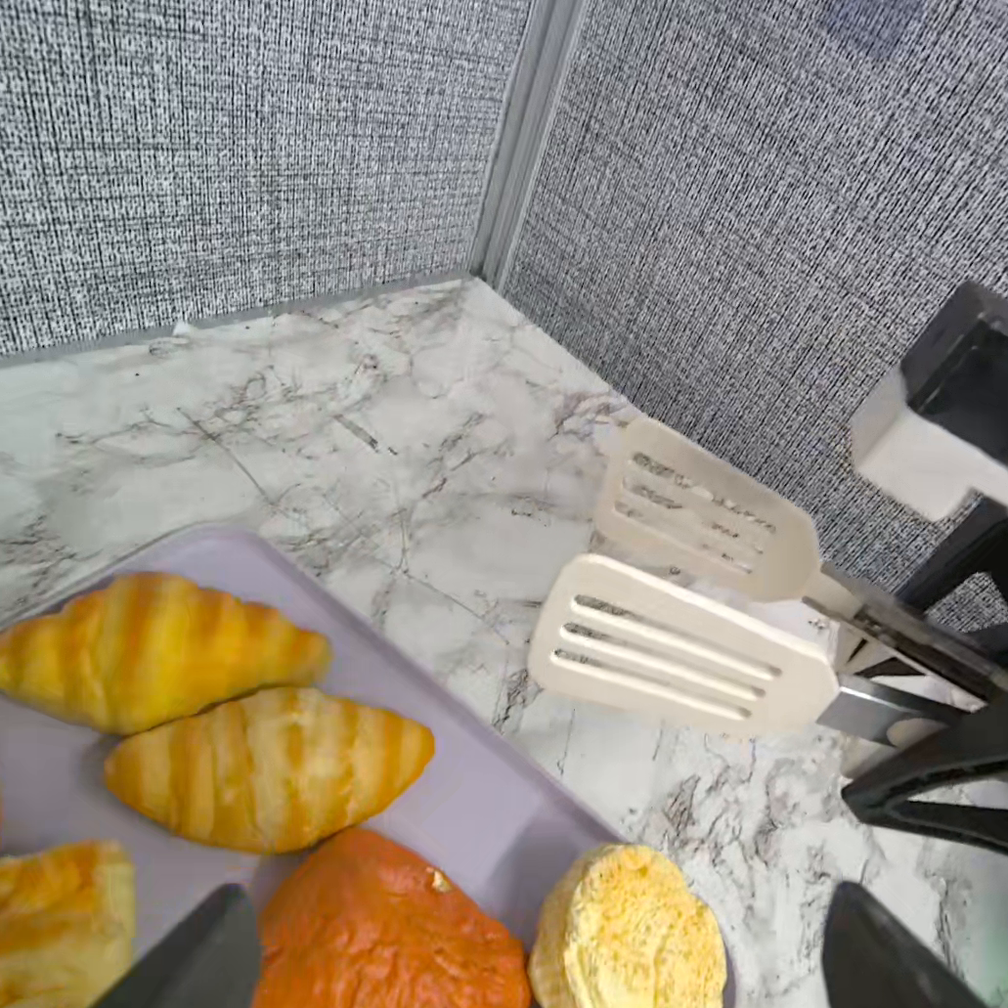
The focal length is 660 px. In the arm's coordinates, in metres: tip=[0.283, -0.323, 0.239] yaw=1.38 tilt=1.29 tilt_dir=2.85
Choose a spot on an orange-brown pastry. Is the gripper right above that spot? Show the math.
Orange-brown pastry: pixel (157, 646)
Spot straight below the gripper: below the image
Gap right in the image ~ -0.113 m
Gap up in the image ~ 0.153 m
Image right, in the arm's axes = (cos(yaw), sin(yaw)) = (cos(1.38), sin(1.38)) = (0.190, 0.982)
Image up, in the arm's axes = (-sin(yaw), cos(yaw)) = (-0.982, 0.190)
Move = gap right * image right + gap up * image up = -0.113 * (0.190, 0.982) + 0.153 * (-0.982, 0.190) = (-0.172, -0.082) m
Goal = tip + move = (0.283, -0.323) + (-0.172, -0.082) = (0.111, -0.405) m
Distance to move = sqrt((-0.172)**2 + (-0.082)**2) = 0.191 m
Lined up (within 0.02 m)? 0.191 >= 0.02, so no
